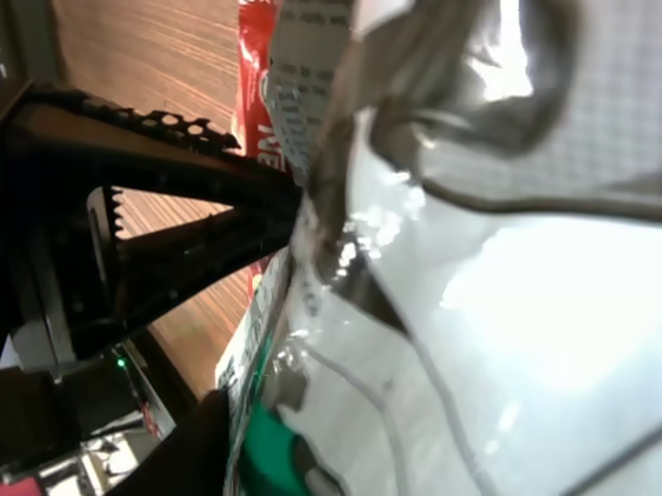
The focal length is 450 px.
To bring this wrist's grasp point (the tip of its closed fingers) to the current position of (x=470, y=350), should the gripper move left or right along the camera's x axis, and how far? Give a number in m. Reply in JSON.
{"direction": "right", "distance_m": 0.028}

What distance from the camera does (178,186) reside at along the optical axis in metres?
0.111

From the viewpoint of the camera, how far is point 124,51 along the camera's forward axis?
0.279 meters

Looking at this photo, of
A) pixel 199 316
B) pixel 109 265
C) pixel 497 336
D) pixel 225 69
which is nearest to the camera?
pixel 497 336

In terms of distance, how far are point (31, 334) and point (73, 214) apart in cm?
3.3

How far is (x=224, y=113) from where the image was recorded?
213mm

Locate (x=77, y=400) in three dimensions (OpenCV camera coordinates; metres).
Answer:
(-0.221, 0.133, 0.374)

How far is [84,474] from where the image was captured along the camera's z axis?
352 millimetres

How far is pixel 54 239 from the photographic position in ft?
0.322

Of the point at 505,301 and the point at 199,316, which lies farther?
the point at 199,316

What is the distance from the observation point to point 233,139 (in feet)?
0.456

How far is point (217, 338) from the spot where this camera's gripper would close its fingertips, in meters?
0.224

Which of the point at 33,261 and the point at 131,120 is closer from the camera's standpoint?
the point at 33,261

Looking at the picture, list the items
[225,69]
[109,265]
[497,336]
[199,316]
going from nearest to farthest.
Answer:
[497,336] → [109,265] → [225,69] → [199,316]

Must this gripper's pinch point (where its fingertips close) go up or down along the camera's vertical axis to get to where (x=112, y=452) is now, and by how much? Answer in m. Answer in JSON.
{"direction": "down", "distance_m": 0.146}

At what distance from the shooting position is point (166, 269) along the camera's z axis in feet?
0.427

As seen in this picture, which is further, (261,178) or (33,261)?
(261,178)

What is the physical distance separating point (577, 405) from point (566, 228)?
25 mm

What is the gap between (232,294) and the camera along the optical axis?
0.267 metres

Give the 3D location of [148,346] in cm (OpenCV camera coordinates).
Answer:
(-17.6, 9.5, 41.7)

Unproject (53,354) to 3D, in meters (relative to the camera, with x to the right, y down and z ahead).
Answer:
(-0.071, 0.027, 0.109)

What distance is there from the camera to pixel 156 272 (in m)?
0.130

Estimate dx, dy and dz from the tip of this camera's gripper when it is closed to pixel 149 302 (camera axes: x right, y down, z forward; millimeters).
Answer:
(-44, -19, 28)

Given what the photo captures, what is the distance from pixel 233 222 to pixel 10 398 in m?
0.335

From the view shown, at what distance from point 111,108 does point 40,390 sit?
339 mm

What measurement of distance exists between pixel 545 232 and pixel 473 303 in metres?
0.015

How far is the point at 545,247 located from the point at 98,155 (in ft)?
0.300
